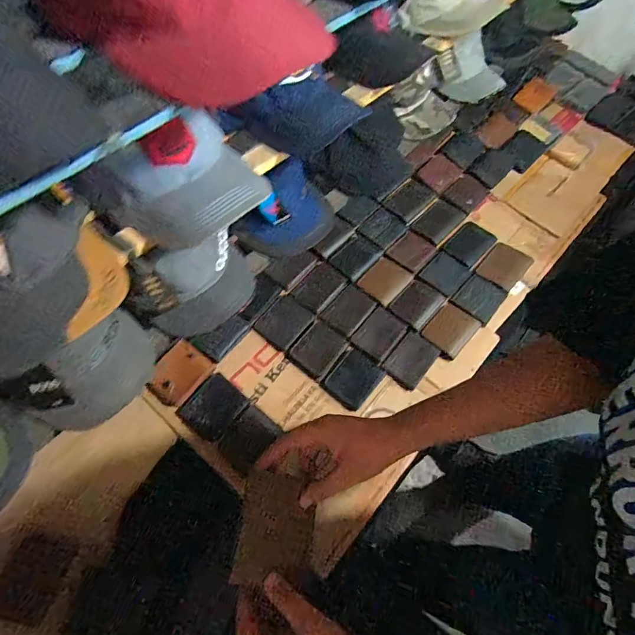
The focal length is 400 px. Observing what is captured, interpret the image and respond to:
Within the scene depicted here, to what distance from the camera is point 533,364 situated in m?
0.868

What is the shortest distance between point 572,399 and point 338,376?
485 millimetres

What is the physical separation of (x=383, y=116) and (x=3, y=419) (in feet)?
2.606

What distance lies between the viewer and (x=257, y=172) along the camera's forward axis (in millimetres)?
527

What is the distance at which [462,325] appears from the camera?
909mm

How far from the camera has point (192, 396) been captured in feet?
2.615

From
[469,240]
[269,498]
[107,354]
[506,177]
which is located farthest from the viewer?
[506,177]

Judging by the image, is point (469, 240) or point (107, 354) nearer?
point (107, 354)

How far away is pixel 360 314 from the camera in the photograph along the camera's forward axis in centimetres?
92.4

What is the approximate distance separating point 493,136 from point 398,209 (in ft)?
1.373

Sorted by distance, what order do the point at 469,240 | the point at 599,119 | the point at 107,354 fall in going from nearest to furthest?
the point at 107,354, the point at 469,240, the point at 599,119

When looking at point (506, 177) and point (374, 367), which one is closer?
point (374, 367)

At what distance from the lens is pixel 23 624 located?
2.135ft

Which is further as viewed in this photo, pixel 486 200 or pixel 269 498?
pixel 486 200

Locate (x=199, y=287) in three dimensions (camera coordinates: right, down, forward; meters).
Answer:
(-0.183, -0.047, 0.622)

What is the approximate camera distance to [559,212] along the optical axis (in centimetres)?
112.1

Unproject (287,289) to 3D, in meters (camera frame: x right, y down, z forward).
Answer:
(-0.071, -0.066, 0.933)

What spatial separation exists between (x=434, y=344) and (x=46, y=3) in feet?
2.632

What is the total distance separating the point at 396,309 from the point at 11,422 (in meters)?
0.715

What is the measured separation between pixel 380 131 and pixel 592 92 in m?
0.953

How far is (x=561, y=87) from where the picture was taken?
1.258 metres

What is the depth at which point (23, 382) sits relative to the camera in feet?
1.668

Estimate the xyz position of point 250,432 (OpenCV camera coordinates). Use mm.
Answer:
(-130, 224, 776)
